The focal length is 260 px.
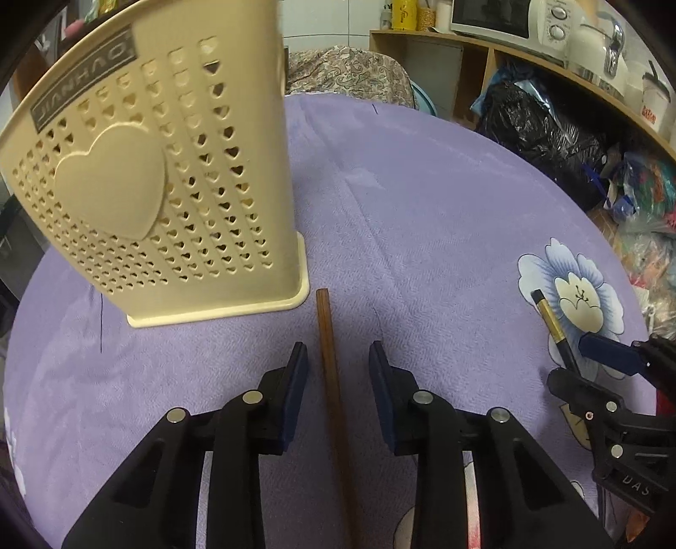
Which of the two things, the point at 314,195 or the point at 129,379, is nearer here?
the point at 129,379

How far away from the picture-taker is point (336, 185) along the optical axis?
21.4cm

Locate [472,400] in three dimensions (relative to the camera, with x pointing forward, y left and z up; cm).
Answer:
(11.1, -6.9, -6.0)

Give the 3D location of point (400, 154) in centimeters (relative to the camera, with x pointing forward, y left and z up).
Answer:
(24.9, -6.6, 13.9)

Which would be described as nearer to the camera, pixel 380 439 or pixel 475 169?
pixel 380 439

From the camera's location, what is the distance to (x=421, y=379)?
0.393ft

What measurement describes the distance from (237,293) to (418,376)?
10.3 centimetres

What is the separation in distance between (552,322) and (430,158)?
8.08 inches

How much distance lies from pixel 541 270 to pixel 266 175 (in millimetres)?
203

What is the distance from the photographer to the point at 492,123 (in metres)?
0.459

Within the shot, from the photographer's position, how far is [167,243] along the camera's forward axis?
90mm

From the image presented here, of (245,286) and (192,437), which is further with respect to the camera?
(245,286)

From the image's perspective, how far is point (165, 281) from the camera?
0.365ft

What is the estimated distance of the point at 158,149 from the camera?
0.188ft

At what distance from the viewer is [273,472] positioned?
93 millimetres

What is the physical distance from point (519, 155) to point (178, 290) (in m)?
0.659

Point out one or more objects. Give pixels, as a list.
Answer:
- microwave [502, 16]

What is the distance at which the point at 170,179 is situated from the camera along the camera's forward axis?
68 millimetres
